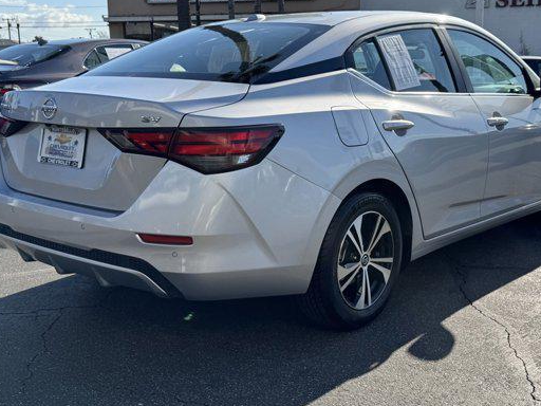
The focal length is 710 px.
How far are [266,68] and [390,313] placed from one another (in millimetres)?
1591

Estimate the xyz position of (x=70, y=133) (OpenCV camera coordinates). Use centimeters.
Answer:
(-95, -33, 338)

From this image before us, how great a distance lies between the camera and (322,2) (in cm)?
3382

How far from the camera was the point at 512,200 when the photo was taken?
4.93 metres

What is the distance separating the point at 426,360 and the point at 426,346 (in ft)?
0.54

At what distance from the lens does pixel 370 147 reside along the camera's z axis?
363 centimetres

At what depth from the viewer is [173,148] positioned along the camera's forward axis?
3077 mm

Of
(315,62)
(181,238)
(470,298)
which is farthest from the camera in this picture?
(470,298)

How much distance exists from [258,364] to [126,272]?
800 mm

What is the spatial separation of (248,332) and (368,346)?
65cm

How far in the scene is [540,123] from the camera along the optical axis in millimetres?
5096

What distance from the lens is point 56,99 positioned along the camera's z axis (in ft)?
11.3

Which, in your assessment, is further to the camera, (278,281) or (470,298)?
(470,298)

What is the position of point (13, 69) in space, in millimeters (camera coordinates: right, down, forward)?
(-3211, -1669, 8969)

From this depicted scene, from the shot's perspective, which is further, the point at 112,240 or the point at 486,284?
the point at 486,284

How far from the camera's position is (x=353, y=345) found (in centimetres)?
366

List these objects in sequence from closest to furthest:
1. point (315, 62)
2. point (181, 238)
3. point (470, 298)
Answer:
point (181, 238) → point (315, 62) → point (470, 298)

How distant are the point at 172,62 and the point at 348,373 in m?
1.92

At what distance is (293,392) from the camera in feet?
10.4

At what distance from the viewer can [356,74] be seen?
3805 mm

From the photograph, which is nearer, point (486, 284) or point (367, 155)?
point (367, 155)

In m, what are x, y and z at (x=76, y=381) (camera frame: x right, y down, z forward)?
(-0.89, 0.82, 3.30)

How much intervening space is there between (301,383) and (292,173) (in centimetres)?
96
